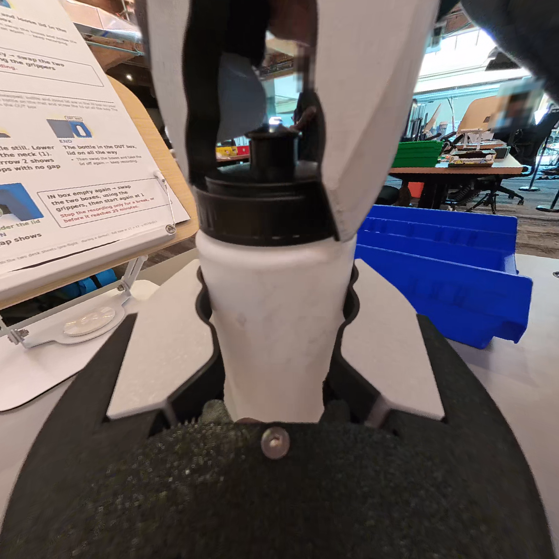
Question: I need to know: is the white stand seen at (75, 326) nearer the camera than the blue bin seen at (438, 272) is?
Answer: no

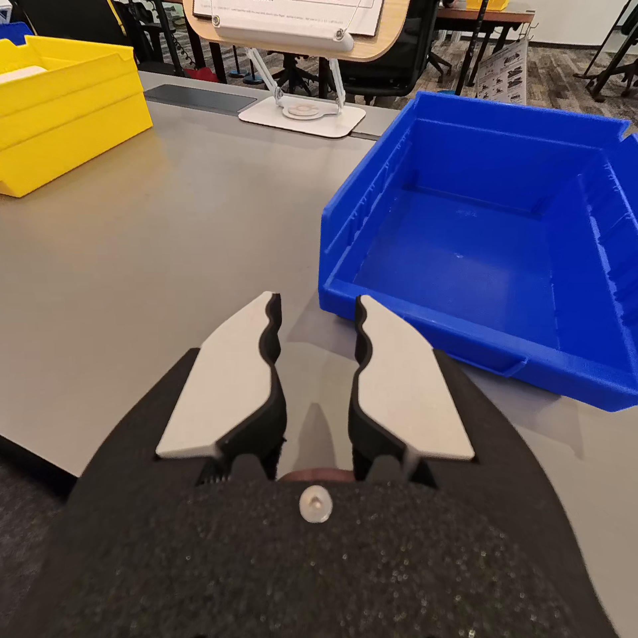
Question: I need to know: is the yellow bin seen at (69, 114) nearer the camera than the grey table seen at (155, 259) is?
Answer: no

